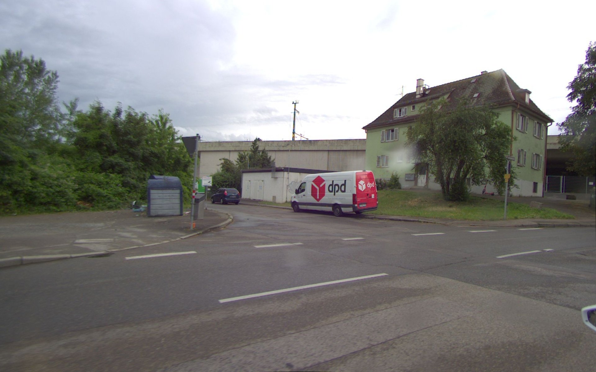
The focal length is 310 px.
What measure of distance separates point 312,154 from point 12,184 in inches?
1701

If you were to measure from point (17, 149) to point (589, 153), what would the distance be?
33.9m

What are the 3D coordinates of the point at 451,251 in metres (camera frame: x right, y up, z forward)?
(3.83, -1.54, 7.77)

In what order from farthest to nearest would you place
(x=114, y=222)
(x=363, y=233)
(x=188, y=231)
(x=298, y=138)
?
(x=298, y=138) > (x=114, y=222) > (x=363, y=233) > (x=188, y=231)

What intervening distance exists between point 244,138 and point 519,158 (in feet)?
146

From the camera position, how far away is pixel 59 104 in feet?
79.8

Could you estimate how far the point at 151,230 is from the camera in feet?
31.0

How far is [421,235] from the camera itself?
10409 millimetres

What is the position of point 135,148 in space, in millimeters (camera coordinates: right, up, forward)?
(-11007, 2542, 20465)

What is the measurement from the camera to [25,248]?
6.42 metres

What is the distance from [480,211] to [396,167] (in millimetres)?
17519

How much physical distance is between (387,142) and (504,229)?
80.0 ft

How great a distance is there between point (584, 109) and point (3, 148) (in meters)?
38.4

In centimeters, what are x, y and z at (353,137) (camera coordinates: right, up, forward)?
(887, 813, 5108)

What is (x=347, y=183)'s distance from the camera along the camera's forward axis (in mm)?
17368

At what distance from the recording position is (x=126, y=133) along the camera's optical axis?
20251mm

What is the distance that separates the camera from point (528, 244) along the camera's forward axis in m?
8.71

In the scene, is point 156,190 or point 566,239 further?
point 156,190

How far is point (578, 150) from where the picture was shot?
878 inches

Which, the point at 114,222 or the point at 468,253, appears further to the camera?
the point at 114,222

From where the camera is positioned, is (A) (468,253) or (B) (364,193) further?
(B) (364,193)

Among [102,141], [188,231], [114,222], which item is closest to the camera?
[188,231]

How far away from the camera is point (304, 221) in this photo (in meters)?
13.6
